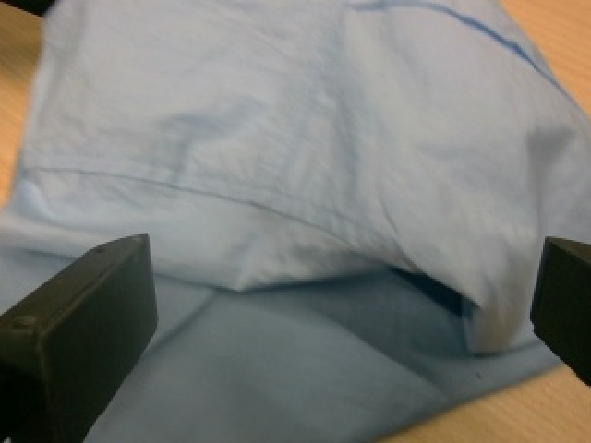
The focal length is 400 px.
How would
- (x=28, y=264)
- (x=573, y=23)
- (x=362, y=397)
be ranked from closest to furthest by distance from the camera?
(x=362, y=397), (x=28, y=264), (x=573, y=23)

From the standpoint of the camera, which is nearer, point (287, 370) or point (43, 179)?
point (287, 370)

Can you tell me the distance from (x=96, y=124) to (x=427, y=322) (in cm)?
13.5

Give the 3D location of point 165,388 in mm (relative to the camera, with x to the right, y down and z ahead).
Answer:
(-36, 47, 113)

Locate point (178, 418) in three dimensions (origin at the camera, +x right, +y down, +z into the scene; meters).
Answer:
(-0.032, 0.053, 0.110)

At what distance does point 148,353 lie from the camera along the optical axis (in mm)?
118

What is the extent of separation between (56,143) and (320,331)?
0.382 ft

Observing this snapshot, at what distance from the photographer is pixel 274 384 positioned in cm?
11.4

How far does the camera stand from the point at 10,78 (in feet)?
0.567

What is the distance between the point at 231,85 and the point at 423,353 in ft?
0.378

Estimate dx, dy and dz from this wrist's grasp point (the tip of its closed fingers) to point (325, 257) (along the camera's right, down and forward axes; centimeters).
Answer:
(-0.3, 0.4, 0.5)

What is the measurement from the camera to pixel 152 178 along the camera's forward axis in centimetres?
14.3

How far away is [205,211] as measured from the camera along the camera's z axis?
5.40 inches

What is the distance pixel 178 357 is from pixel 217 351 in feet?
0.037

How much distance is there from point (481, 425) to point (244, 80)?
0.457ft

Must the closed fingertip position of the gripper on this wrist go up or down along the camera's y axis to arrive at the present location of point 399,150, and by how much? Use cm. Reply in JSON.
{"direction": "up", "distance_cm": 2.7}

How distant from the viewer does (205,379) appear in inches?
4.49

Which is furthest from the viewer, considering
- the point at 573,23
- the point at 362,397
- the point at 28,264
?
the point at 573,23

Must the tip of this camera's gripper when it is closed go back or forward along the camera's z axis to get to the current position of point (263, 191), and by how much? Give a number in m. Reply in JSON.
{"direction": "forward", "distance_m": 0.026}

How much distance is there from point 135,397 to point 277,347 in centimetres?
4.1

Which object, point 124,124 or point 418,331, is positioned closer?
point 418,331

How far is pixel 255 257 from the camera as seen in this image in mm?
130

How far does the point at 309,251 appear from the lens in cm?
12.2

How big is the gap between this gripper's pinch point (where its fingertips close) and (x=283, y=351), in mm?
36

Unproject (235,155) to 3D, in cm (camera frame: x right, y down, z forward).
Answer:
(-2.1, -2.3, 14.4)

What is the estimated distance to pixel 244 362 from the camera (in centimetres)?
11.6

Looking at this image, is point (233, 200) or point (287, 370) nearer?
point (287, 370)
